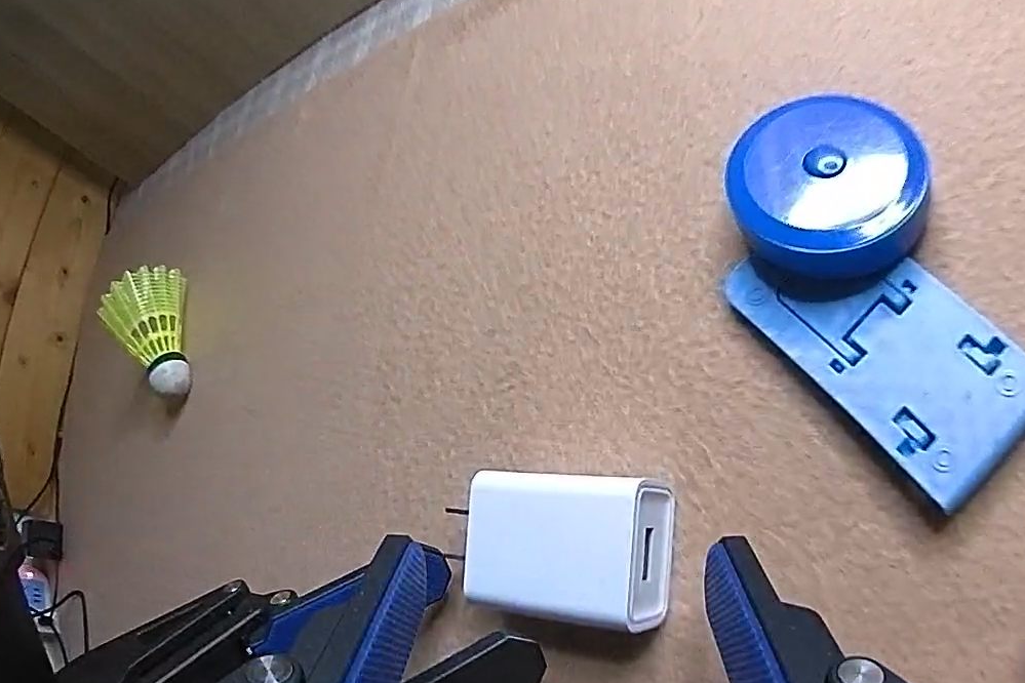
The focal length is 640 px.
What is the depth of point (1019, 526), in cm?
10.5
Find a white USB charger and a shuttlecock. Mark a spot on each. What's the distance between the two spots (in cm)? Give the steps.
White USB charger: at (567, 563), depth ≈ 13.9 cm
Shuttlecock: at (152, 327), depth ≈ 31.9 cm
Difference in the image plane ≈ 25.2 cm
Depth difference = 31.9 − 13.9 = 18.0 cm
Total distance = √(difference in the image plane² + depth difference²) = √(25.2² + 18.0²) = 31.0 cm
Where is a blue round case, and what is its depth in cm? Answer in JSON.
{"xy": [829, 199], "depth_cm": 12.8}
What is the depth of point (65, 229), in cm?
53.4
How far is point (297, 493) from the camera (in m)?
0.242
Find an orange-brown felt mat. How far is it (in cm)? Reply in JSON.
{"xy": [458, 189], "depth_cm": 22.4}
